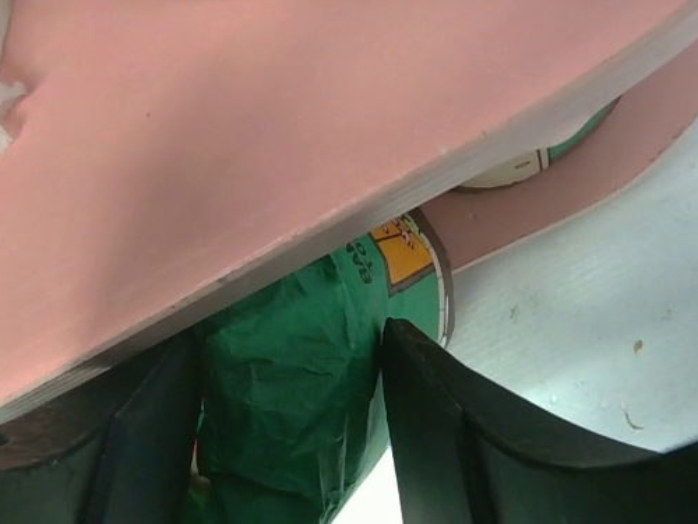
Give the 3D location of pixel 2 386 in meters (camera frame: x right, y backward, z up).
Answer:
(-0.056, -0.094, -0.020)

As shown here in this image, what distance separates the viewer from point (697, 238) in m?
0.228

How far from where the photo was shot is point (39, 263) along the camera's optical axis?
0.298ft

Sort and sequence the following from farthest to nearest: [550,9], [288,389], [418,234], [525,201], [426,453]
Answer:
[525,201], [418,234], [288,389], [426,453], [550,9]

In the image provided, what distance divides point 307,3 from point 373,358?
0.264 feet

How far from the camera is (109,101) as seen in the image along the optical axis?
8.5 cm

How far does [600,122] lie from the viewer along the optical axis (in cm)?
21.1

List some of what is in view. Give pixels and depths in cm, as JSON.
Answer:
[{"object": "green wrap", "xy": [296, 369], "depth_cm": 12.0}]

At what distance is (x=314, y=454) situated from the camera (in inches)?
4.71

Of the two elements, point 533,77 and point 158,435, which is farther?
point 158,435

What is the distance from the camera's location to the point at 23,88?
0.297 feet

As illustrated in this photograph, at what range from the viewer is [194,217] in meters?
0.080

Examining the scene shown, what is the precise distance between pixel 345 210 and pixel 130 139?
3.4cm

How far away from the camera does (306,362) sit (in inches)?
4.73

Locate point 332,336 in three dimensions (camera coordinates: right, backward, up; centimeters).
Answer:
(-0.3, -12.2, -1.5)

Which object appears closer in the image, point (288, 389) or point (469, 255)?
point (288, 389)

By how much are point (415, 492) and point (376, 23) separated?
0.078m

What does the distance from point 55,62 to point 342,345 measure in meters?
0.073
